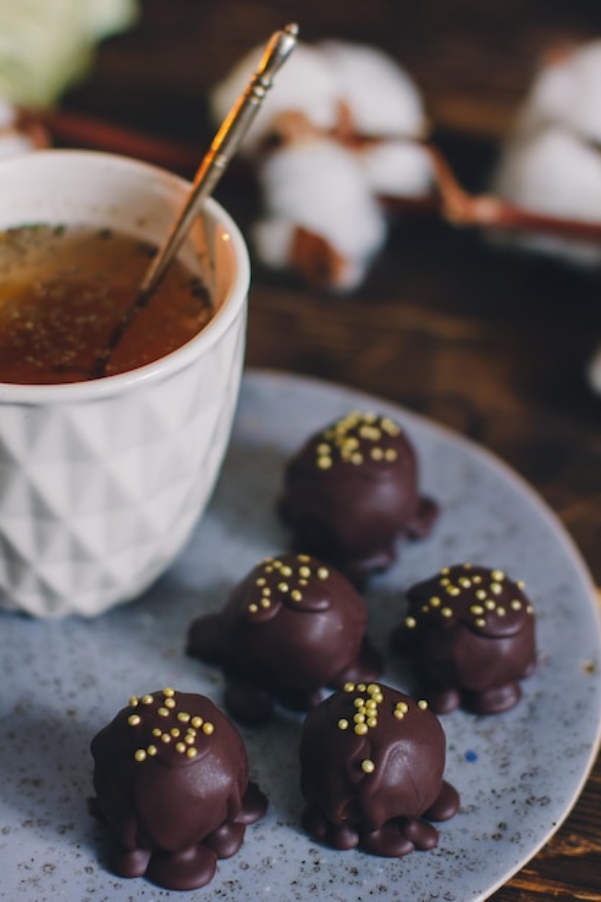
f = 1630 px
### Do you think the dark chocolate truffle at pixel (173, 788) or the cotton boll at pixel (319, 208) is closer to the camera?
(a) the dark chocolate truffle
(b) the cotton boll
a

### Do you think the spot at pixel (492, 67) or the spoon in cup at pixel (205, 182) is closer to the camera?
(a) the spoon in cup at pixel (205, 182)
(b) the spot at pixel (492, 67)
a

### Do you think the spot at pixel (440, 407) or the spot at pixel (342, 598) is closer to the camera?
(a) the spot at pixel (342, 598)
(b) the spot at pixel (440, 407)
a

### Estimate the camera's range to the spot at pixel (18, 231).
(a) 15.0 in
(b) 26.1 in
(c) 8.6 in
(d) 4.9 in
a

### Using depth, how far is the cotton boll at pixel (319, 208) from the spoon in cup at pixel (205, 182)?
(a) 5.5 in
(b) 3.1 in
a

